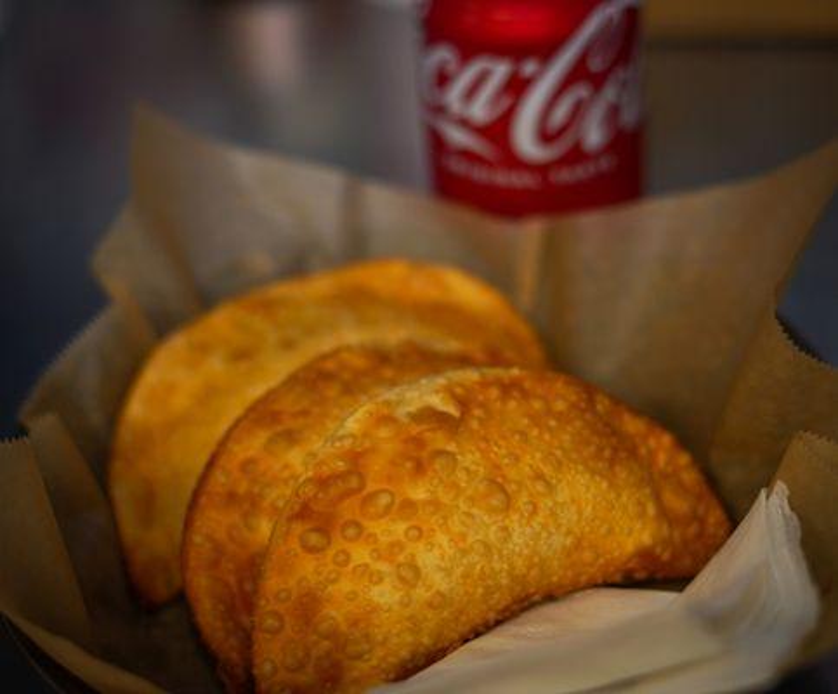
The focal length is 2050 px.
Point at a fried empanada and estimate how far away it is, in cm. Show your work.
Pixel: (259, 361)
Edges: (110, 483), (457, 271)
Span in pixels = √((457 − 110)² + (483 − 271)²) = 407 px
Physical span ≈ 10.6 cm
Distance = focal length × physical span ÷ span in pixels = 2050 × 10.6 ÷ 407 = 53.4 cm
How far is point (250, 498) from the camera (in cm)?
47.9
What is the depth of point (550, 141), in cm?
57.5
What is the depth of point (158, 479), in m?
0.517
